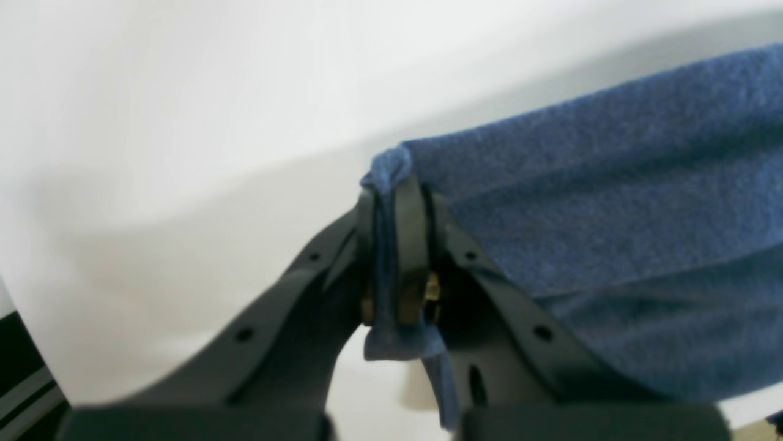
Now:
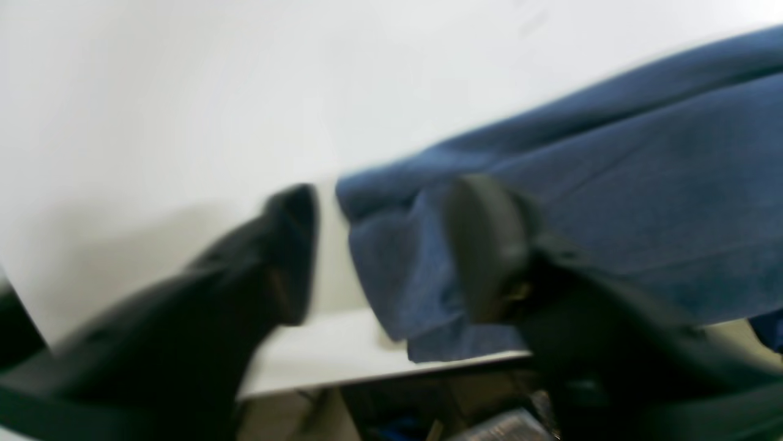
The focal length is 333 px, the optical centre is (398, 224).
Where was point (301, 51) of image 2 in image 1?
[366, 141]
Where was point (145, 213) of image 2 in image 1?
[187, 270]
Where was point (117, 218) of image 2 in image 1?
[157, 272]
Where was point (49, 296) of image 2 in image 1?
[74, 336]
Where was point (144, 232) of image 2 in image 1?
[183, 288]
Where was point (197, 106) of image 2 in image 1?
[254, 179]
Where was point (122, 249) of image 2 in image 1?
[158, 301]
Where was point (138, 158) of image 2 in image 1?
[187, 219]
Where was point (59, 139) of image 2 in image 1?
[108, 193]
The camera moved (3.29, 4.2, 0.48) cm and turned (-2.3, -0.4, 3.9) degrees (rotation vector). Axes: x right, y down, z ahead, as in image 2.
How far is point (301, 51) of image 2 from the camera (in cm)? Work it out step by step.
In image 1: (366, 141)
Lens distortion: small
Without the rotation = (366, 141) rotated by (2.3, 0.4, -3.9) degrees = (362, 129)
Disparity in y = 129 - 51 = 78 px
Pixels from centre = 129 - 224 = -95 px
Depth = (focal length * move down - pixels from centre * move ahead) / disparity = (333 * 4.2 - (-95) * 0.48) / 78 = (1398.6 - (-45.6)) / 78 = 1444.2 / 78 = 18.5 cm
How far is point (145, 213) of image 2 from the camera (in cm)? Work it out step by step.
In image 1: (187, 270)
Lens distortion: small
Without the rotation = (187, 270) rotated by (2.3, 0.4, -3.9) degrees = (195, 270)
Disparity in y = 270 - 213 = 57 px
Pixels from centre = 270 - 224 = 46 px
Depth = (focal length * move down - pixels from centre * move ahead) / disparity = (333 * 4.2 - 46 * 0.48) / 57 = (1398.6 - 22.08) / 57 = 1376.52 / 57 = 24.1 cm
